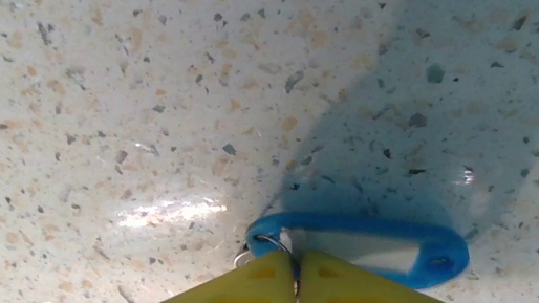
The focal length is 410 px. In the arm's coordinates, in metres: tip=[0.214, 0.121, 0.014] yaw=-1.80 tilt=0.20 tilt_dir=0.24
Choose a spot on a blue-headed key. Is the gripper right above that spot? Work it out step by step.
Blue-headed key: at (375, 225)
Where the gripper would land: (300, 259)
Offset right in the picture ~ 0.017 m
Offset up in the picture ~ 0.011 m
Picture right, in the arm's axes = (cos(yaw), sin(yaw)) = (cos(-1.80), sin(-1.80)) = (-0.227, -0.974)
Picture up, in the arm's axes = (-sin(yaw), cos(yaw)) = (0.974, -0.227)
Move = offset right * picture right + offset up * picture up = 0.017 * (-0.227, -0.974) + 0.011 * (0.974, -0.227) = (0.007, -0.019) m
Goal = tip + move = (0.214, 0.121) + (0.007, -0.019) = (0.221, 0.102) m
Distance to move = sqrt(0.007**2 + (-0.019)**2) = 0.02025 m
Lined up (within 0.02 m)? 0.02025 >= 0.02, so no
